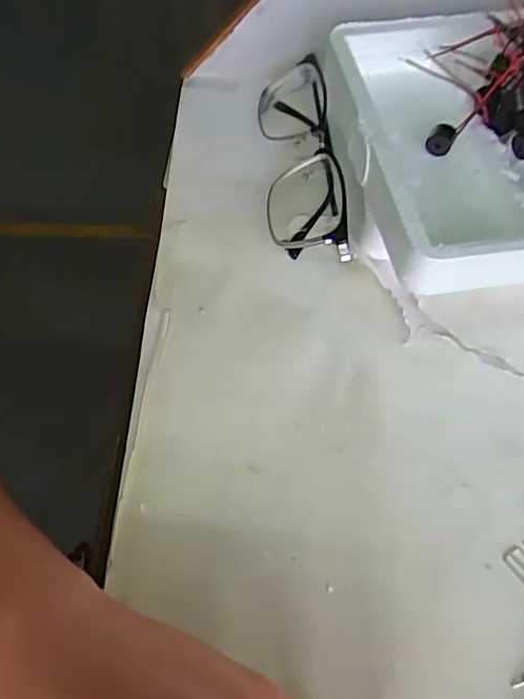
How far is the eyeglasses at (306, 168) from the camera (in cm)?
33.9
